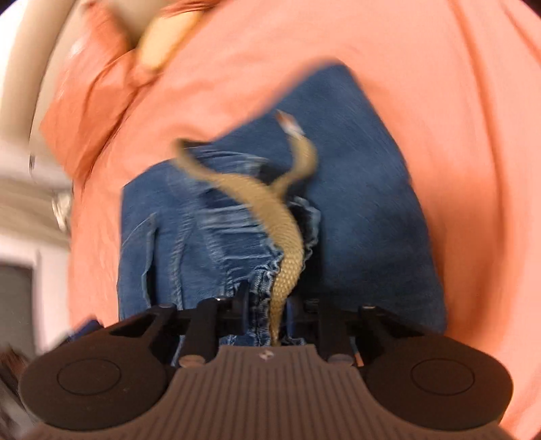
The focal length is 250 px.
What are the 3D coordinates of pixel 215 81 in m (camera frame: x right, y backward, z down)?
(-0.082, -0.328, -0.220)

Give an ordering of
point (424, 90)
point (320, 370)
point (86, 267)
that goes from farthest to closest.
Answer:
point (86, 267) > point (424, 90) > point (320, 370)

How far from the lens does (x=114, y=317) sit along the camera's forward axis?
44.7 centimetres

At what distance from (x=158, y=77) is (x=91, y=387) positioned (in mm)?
660

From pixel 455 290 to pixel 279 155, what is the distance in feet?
0.52

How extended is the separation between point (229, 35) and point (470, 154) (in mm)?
414

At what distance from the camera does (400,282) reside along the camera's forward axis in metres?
0.12

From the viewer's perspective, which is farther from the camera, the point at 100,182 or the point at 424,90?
the point at 100,182

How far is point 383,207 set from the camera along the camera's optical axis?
0.14m

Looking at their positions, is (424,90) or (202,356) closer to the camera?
(202,356)

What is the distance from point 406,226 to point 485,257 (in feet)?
0.22

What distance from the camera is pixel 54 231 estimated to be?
1194 millimetres

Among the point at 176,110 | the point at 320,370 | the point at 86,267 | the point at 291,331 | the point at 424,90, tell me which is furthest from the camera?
the point at 86,267

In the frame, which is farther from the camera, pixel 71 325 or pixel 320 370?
pixel 71 325

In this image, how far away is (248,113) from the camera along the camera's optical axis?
0.893 feet

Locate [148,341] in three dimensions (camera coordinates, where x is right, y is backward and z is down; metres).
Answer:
(-0.035, -0.062, 0.033)

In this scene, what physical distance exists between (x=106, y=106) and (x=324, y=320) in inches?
29.53

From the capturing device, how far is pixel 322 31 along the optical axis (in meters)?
0.23

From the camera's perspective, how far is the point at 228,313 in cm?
9.3

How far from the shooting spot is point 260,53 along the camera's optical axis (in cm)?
27.9

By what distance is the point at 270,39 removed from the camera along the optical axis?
0.899 ft

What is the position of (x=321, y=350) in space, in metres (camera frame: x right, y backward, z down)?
(0.014, -0.062, 0.033)

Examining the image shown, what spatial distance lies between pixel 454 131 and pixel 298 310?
0.17 metres
